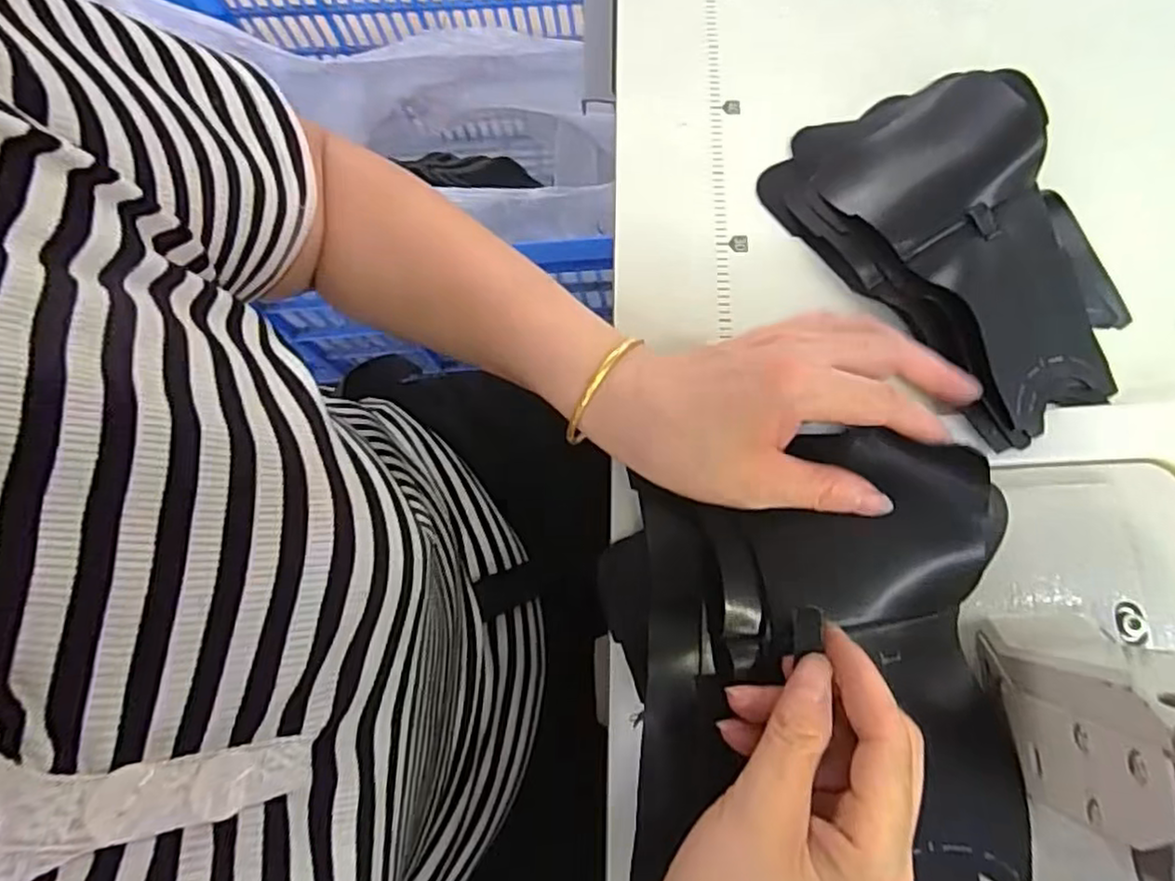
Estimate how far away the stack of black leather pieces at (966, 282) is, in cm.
38.3
